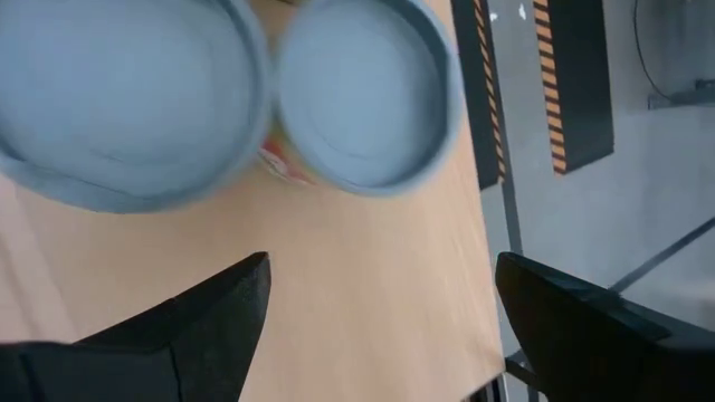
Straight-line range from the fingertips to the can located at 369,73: 6 centimeters.
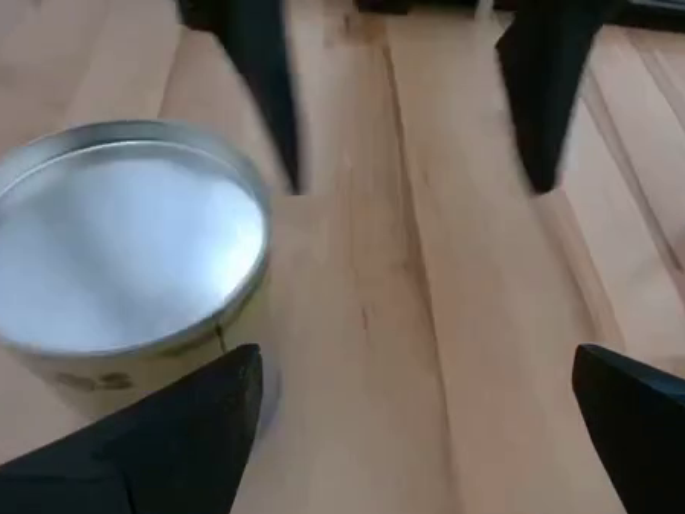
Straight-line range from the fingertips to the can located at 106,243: 7 centimeters.
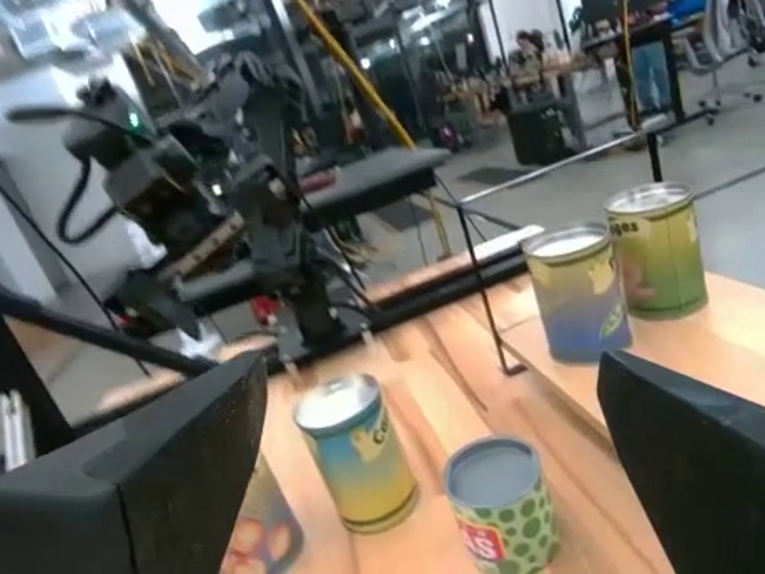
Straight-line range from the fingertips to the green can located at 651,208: 37 centimeters.
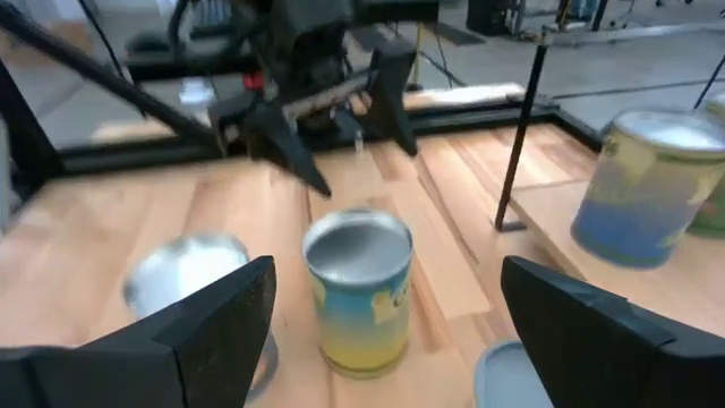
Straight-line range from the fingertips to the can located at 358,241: 12 centimeters.
